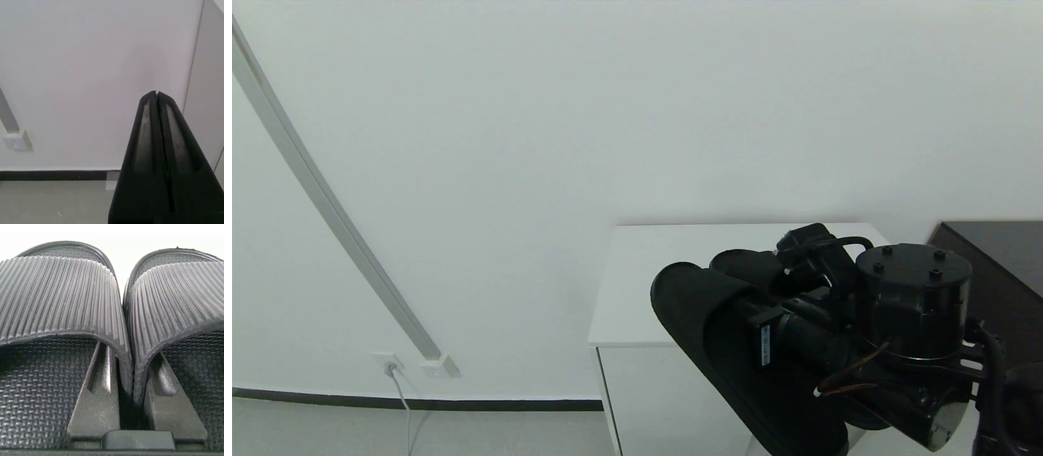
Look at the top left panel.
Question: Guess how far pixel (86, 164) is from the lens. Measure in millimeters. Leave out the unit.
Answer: 975

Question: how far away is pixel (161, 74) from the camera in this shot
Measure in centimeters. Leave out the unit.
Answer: 66.1

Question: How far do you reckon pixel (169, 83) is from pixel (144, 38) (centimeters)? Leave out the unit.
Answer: 15.8

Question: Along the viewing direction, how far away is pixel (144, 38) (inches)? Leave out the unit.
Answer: 23.3

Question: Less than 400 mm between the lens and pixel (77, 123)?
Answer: No

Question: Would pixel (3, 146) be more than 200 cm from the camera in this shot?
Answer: No

